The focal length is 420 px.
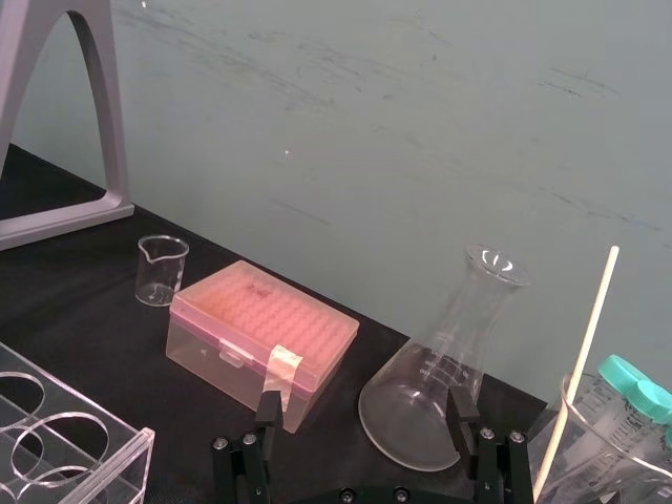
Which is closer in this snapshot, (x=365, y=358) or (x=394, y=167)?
(x=365, y=358)

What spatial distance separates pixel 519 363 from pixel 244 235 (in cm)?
53.2

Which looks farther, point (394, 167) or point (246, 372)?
point (394, 167)

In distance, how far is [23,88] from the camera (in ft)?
0.998

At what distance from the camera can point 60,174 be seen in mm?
492

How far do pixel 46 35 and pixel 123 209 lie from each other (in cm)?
18.2

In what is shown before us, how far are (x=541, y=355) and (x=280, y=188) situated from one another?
510mm

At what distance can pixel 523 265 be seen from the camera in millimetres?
623

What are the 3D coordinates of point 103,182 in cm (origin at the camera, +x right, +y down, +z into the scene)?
(-48.4, -15.7, 83.9)

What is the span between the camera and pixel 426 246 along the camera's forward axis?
663mm

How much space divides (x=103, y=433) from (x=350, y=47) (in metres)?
0.569

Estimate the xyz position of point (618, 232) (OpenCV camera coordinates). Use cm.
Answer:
(38.5, -3.6, 56.7)

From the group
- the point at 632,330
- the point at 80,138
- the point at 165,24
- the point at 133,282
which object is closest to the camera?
the point at 133,282

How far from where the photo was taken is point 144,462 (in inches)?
6.74

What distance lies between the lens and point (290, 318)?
30.7cm

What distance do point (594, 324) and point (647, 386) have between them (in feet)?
0.175

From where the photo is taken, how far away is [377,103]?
615 mm

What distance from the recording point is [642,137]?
1.716ft

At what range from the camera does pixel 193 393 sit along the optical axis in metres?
0.282

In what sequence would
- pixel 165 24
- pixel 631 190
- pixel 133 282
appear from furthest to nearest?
pixel 165 24, pixel 631 190, pixel 133 282

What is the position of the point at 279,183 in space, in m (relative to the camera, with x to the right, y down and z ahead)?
(-0.104, -0.130, 0.712)

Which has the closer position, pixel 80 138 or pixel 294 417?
pixel 294 417

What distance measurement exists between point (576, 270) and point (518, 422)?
0.327 meters
